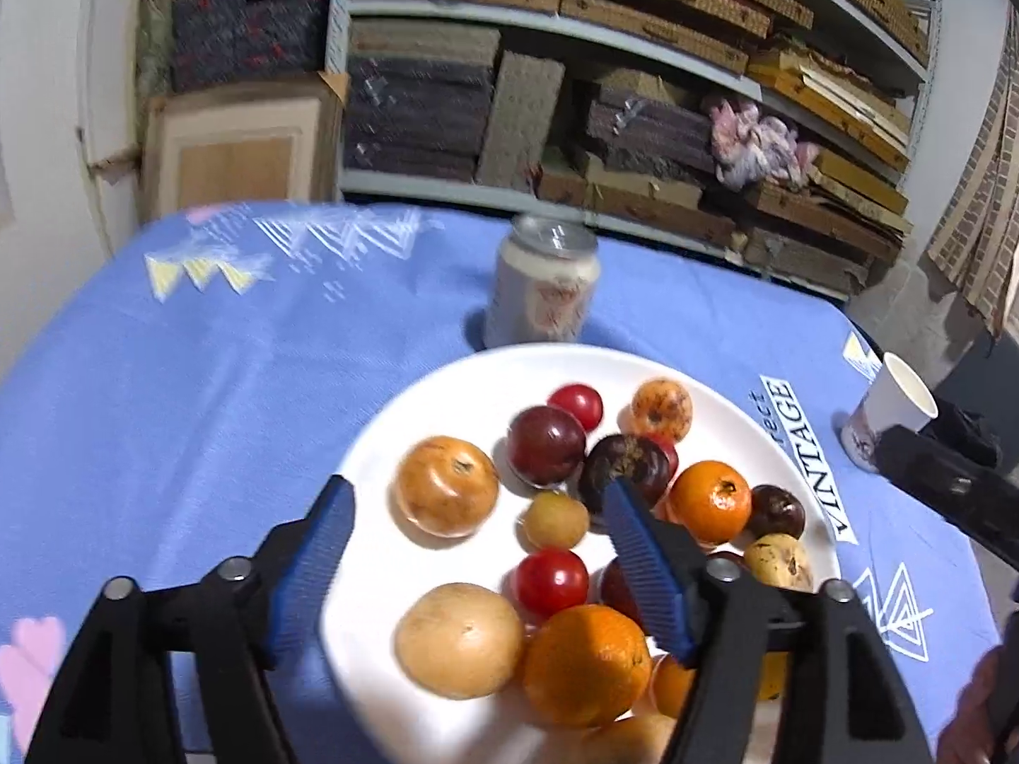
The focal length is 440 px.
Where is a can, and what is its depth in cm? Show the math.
Pixel: (546, 290)
Endpoints: (494, 278), (592, 296)
Size in the image = sqrt((592 - 494)^2 + (296 - 278)^2) = 100 px
Real size: about 5.9 cm
Distance from the camera = focal length * real size / size in the image = 440 * 5.9 / 100 = 26.0 cm
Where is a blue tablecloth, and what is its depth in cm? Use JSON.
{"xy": [203, 368], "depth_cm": 24.1}
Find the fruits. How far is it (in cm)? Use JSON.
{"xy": [585, 665], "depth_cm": 11.2}
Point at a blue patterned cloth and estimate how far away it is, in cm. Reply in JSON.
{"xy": [203, 403], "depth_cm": 22.2}
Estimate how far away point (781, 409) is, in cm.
29.5
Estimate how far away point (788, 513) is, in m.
0.17
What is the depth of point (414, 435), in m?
0.20
